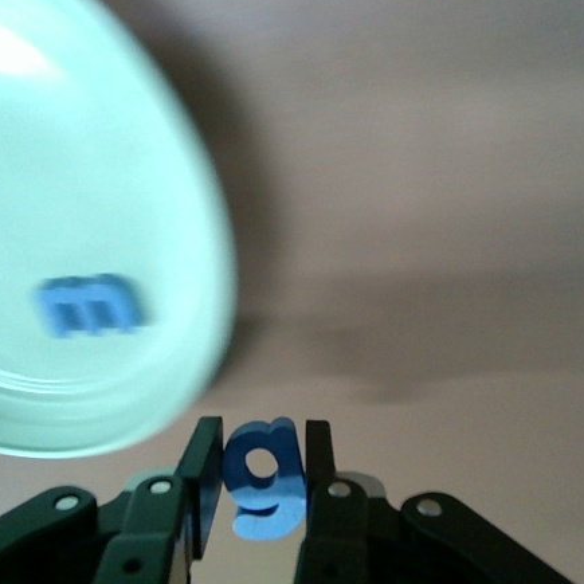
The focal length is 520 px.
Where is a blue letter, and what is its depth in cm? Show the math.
Position in the image: (271, 502)
Edge pixels: (253, 422), (276, 539)
Span in the image = √((276 - 253)² + (539 - 422)²) = 119 px
True span ≈ 3.3 cm
Depth = focal length × true span / span in the image = 520 × 3.3 / 119 = 14.4 cm
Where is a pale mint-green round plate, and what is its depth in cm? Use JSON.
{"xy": [36, 161], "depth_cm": 18.1}
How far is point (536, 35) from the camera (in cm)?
14.6
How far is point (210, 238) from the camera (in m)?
0.16
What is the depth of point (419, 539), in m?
0.10
